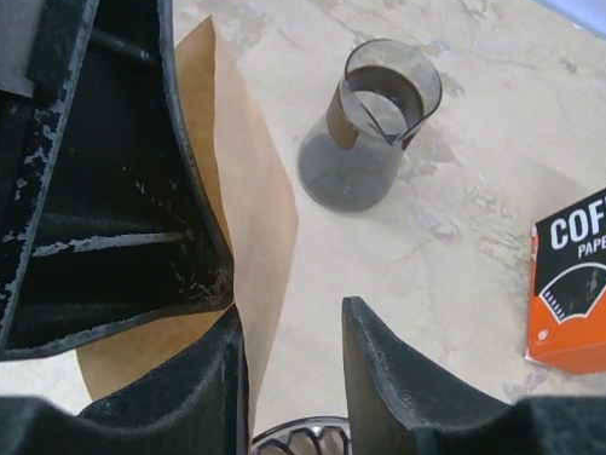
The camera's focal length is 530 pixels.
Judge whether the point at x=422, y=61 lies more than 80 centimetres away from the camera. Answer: No.
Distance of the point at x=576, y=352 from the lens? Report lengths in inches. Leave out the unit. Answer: 16.0
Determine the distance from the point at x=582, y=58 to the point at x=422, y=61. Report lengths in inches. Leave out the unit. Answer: 13.3
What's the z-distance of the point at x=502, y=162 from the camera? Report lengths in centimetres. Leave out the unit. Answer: 52.8
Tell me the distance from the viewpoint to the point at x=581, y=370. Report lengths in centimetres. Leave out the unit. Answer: 43.3
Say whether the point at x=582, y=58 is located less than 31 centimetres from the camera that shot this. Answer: No.
